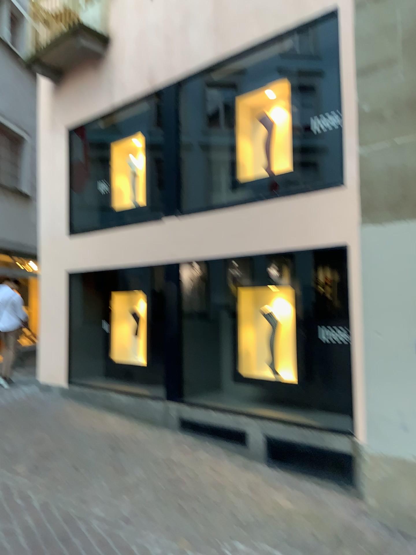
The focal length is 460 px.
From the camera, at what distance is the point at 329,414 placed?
4496 mm

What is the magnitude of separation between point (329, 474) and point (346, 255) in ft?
6.52

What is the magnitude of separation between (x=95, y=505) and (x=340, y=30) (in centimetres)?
468

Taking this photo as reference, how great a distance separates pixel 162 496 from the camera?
3939 millimetres

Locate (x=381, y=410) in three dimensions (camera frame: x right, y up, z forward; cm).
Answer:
(139, -110, 366)

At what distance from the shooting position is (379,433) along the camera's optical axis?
12.0 ft

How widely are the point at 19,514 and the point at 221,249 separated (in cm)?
301

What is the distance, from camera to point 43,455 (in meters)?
4.65

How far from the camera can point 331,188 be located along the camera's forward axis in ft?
14.0

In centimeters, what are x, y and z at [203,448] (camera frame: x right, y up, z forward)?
(-4, -188, 489)

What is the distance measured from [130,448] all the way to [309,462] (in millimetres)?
1886

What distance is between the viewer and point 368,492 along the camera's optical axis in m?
3.70

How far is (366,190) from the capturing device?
3.87m

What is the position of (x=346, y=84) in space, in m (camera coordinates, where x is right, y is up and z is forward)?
(1.25, 1.67, 4.12)

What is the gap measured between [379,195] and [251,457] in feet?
9.23

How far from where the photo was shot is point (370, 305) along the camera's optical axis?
3.78m

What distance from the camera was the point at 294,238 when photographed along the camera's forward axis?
445cm
